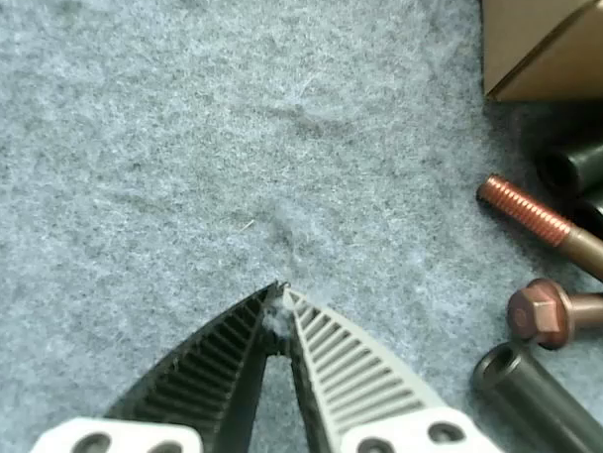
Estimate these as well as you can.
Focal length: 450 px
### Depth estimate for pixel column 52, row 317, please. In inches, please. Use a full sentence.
From where the picture was taken, pixel column 52, row 317 is about 5.3 inches away.

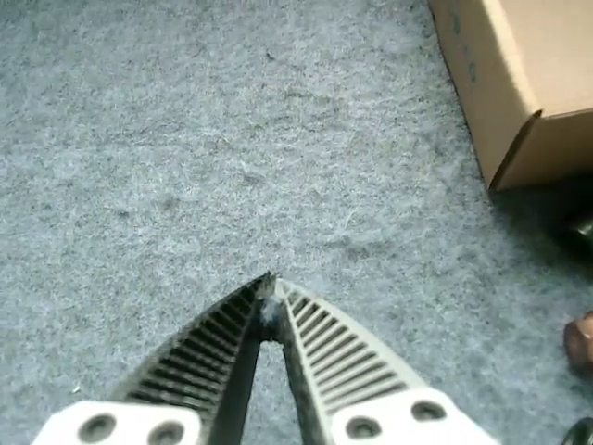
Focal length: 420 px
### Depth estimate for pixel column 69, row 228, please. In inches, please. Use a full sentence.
From where the picture was taken, pixel column 69, row 228 is about 8.0 inches away.

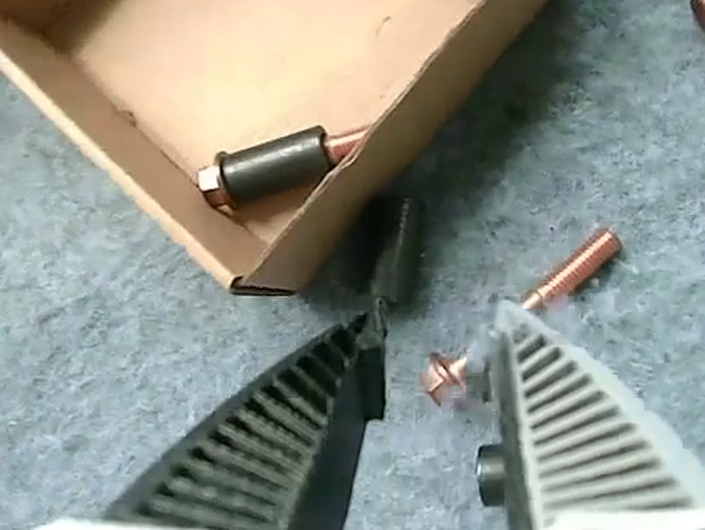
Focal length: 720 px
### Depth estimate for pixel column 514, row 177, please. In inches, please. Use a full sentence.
From where the picture was taken, pixel column 514, row 177 is about 9.1 inches away.

